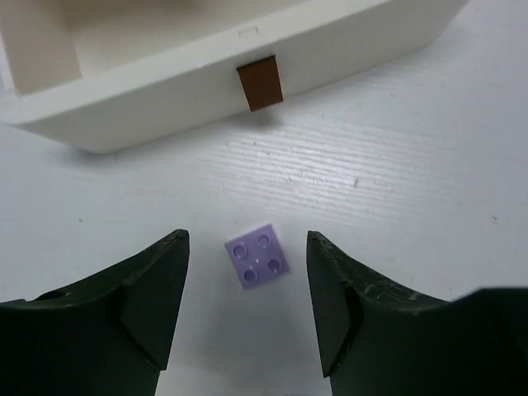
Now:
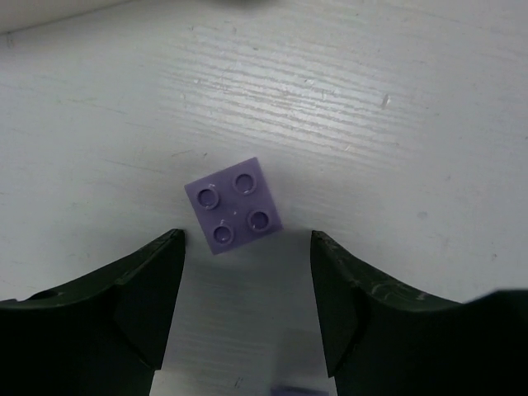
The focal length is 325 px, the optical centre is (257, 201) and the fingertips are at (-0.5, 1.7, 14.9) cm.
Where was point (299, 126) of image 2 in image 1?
[300, 201]
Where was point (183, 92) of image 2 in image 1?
[222, 183]
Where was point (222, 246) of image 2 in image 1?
[249, 284]
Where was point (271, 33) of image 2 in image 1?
[278, 144]
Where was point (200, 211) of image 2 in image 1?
[235, 261]
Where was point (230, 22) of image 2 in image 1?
[251, 138]
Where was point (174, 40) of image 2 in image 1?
[216, 150]
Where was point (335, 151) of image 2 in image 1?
[325, 217]
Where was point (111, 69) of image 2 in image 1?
[177, 170]
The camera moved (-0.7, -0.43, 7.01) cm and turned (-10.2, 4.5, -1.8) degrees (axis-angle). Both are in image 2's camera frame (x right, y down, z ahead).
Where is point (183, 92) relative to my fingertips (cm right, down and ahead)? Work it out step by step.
In image 1: (222, 183)
Lens distortion: small
Corrected for the turn = (222, 183) rotated by (10.2, -4.5, 1.8) degrees = (196, 122)
Shift in y = 122 - 92 = 30 px
Pixels from centre = 122 - 201 = -79 px
Depth = (focal length * move down - pixels from centre * move ahead) / shift = (325 * (-0.43) - (-79) * 7.01) / 30 = (-139.75 - (-553.79)) / 30 = 414.04 / 30 = 13.8 cm
Right of the camera = (x - centre x) * depth / focal length = (183 - 257) * 13.8 / 325 = -3.1 cm
Down from the camera = (y - centre y) * depth / focal length = (92 - 201) * 13.8 / 325 = -4.6 cm
From the fingertips = (right, down, depth) - fingertips = (-3.1, -4.6, 13.8) - (-0.5, 1.7, 14.9) = (-2.6, -6.3, -1.1) cm
Would closing now pinch that exact spot? no
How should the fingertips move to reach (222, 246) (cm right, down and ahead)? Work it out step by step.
In image 1: (249, 284)
Lens distortion: small
Corrected for the turn = (249, 284) rotated by (10.2, -4.5, 1.8) degrees = (222, 224)
Shift in y = 224 - 246 = -22 px
Pixels from centre = 224 - 201 = 23 px
Depth = (focal length * move down - pixels from centre * move ahead) / shift = (325 * (-0.43) - 23 * 7.01) / (-22) = (-139.75 - 161.23) / (-22) = -300.98 / (-22) = 13.7 cm
Right of the camera = (x - centre x) * depth / focal length = (222 - 257) * 13.7 / 325 = -1.5 cm
Down from the camera = (y - centre y) * depth / focal length = (246 - 201) * 13.7 / 325 = 1.9 cm
From the fingertips = (right, down, depth) - fingertips = (-1.5, 1.9, 13.7) - (-0.5, 1.7, 14.9) = (-1.0, 0.2, -1.2) cm
Would closing now pinch that exact spot? yes
